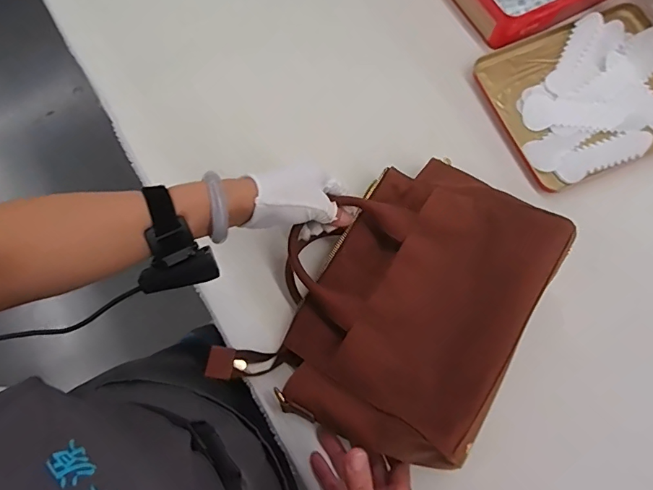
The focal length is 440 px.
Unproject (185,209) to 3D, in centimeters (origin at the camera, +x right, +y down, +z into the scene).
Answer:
(-12.0, -3.0, 37.3)

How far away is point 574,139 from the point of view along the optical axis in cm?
54.1

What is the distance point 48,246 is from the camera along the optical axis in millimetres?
322

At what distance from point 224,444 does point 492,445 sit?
36.7 cm

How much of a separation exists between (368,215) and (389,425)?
0.703 feet

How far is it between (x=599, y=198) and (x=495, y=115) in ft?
0.527

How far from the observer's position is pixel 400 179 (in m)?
0.497

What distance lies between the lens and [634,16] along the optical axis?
59.0cm

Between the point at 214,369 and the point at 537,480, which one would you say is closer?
the point at 214,369

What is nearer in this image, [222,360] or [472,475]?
[222,360]

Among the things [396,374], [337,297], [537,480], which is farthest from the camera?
[537,480]

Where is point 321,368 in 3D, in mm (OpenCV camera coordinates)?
(-5, 122, 432)

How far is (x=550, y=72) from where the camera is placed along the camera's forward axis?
56.7 cm

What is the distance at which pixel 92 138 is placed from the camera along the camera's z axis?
1883 millimetres

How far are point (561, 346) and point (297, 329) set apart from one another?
1.165 feet

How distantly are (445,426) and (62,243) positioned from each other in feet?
1.078

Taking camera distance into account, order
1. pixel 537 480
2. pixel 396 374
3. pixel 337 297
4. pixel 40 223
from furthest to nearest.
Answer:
pixel 537 480 > pixel 337 297 > pixel 396 374 > pixel 40 223

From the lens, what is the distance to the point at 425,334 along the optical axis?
407mm

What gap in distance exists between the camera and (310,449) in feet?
1.486

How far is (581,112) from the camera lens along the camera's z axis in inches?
21.52

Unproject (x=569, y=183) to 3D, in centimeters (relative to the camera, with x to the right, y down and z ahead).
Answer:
(29.0, -7.4, 52.4)

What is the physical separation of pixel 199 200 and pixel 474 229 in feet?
0.856

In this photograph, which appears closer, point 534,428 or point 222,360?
point 222,360
